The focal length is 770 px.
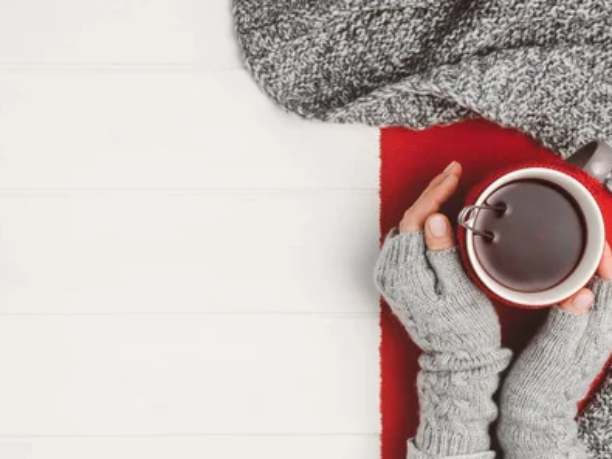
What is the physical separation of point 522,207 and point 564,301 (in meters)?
0.12

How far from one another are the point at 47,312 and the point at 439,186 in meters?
0.38

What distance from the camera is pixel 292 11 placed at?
2.36ft

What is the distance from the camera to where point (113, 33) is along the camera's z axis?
0.75 meters

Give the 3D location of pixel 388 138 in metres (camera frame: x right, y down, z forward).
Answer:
(0.08, -0.09, 0.74)

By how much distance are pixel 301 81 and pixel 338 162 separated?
0.27ft

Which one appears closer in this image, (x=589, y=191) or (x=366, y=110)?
(x=589, y=191)

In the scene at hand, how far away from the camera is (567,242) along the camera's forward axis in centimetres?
60

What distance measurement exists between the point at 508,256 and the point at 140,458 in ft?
1.28

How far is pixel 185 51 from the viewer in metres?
0.75

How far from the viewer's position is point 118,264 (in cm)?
73

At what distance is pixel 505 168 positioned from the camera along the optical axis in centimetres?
61

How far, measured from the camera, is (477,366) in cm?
68

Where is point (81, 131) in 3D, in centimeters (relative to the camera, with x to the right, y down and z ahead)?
(-22, -9, 74)

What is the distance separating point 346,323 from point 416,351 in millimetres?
73

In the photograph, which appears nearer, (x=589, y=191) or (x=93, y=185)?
(x=589, y=191)

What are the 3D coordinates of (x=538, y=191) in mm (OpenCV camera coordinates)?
(182, -30, 607)

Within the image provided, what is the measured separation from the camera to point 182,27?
75 cm

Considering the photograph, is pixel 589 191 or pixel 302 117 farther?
pixel 302 117

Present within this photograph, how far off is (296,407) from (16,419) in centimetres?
27

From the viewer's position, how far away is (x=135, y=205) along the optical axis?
73 cm
